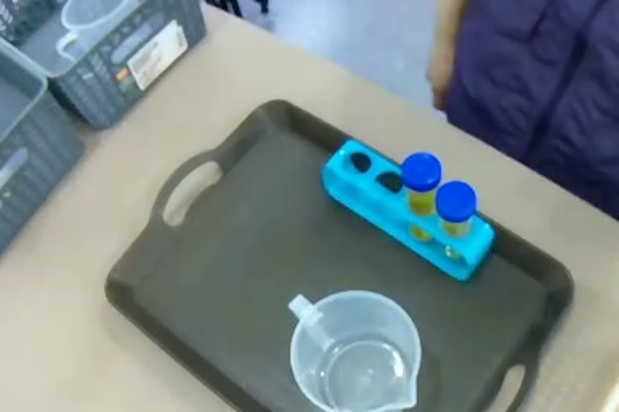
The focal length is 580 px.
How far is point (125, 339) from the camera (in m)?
0.557
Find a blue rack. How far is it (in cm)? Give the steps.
Position in the image: (360, 177)
Edges: (330, 157), (483, 257)
Size in pixels = sqrt((483 - 330)**2 + (257 - 157)**2) = 183 px
Real size ~ 17.4 cm
Depth = focal length * real size / size in pixels = 580 * 17.4 / 183 = 55.1 cm
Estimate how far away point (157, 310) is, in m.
0.563
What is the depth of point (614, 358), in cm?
52.8
